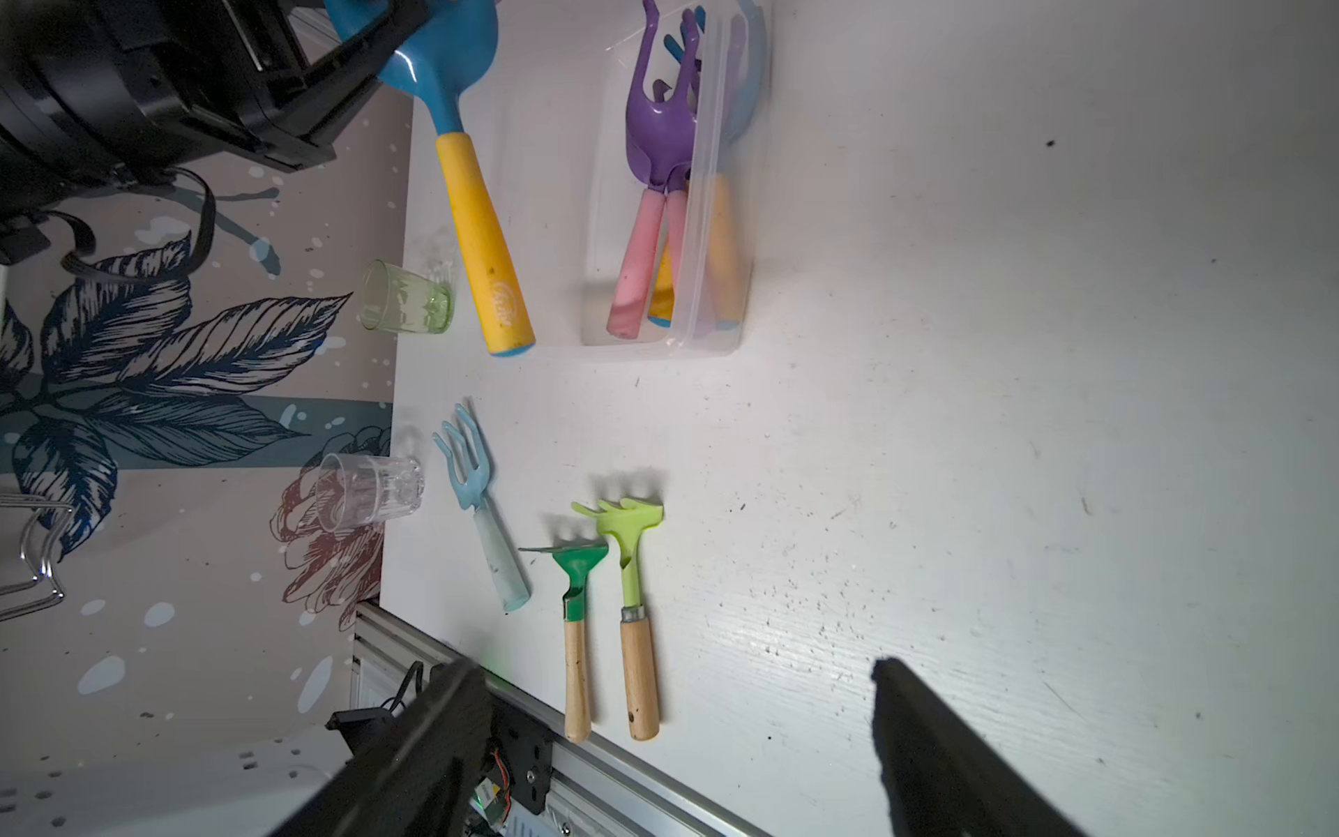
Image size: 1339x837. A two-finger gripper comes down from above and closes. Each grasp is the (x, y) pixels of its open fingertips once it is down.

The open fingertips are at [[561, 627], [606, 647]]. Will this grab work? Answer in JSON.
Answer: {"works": true}

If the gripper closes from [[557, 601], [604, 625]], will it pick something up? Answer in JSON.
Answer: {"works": true}

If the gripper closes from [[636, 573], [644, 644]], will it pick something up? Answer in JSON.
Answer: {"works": false, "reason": "too_narrow"}

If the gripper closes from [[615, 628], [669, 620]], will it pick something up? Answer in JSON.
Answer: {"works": true}

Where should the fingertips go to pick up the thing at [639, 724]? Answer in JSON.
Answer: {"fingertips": [[616, 605], [667, 611]]}

